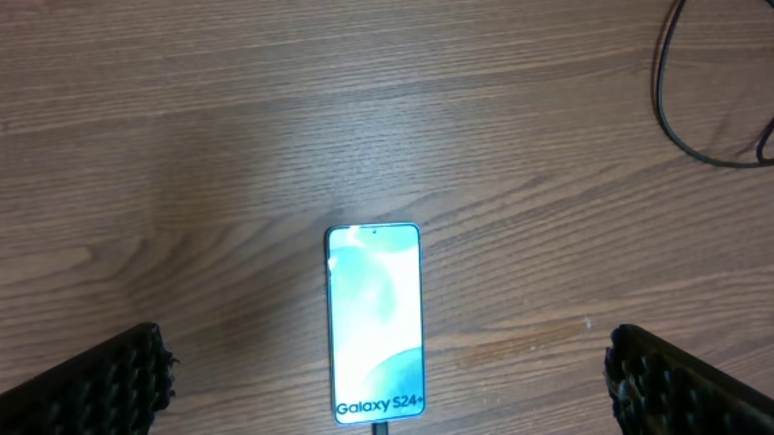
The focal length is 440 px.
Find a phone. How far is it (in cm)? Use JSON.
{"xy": [372, 255], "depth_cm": 34.2}
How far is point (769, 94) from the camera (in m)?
0.427
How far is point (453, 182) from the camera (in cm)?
36.4
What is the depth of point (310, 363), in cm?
34.3
